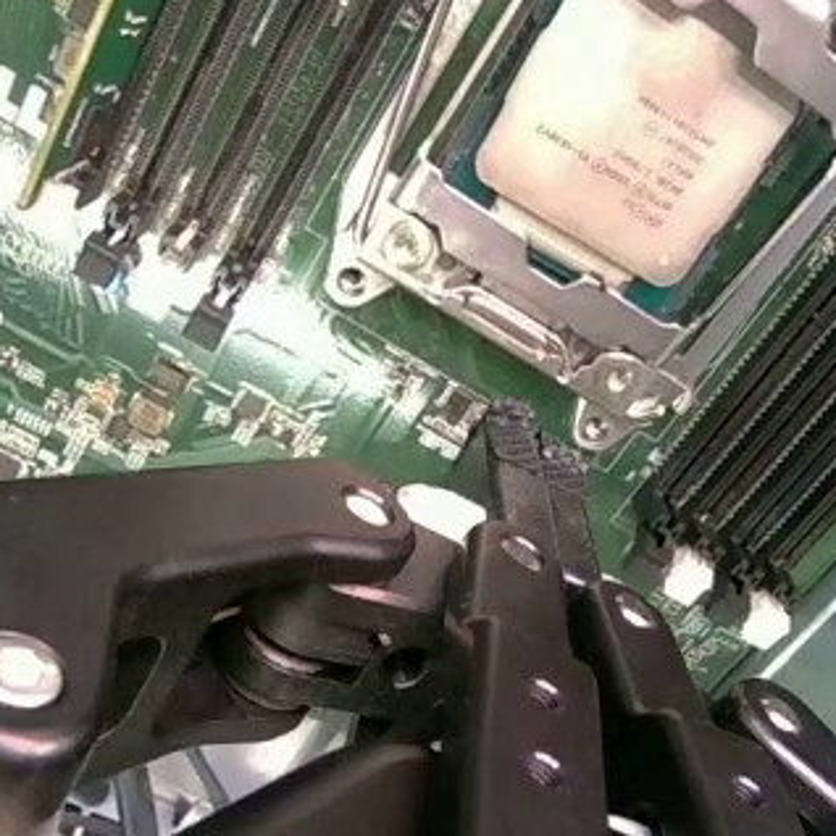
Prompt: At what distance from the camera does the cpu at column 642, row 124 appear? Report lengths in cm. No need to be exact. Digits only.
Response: 17

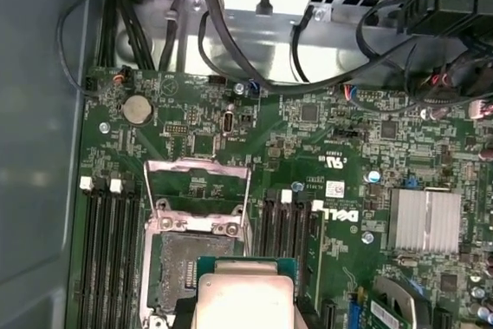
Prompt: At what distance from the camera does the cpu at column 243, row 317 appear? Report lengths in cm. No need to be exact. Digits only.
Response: 15

